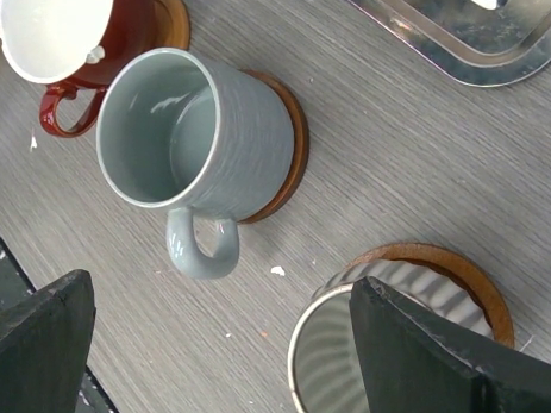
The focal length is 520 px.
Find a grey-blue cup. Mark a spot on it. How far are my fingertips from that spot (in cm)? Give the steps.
Where the fingertips would meet: pixel (221, 284), depth: about 14.9 cm
Grey-blue cup: pixel (194, 120), depth: about 38.1 cm
Forward = object depth - fingertip depth = 38.1 - 14.9 = 23.2 cm
Right of the fingertips: about -2.5 cm
Down from the fingertips: about -9.3 cm
Distance = sqrt(forward^2 + right^2 + down^2) = sqrt(23.2^2 + (-2.5)^2 + (-9.3)^2) = 25.1 cm
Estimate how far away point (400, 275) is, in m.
0.246
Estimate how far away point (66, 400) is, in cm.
12.4
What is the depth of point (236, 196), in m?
0.311
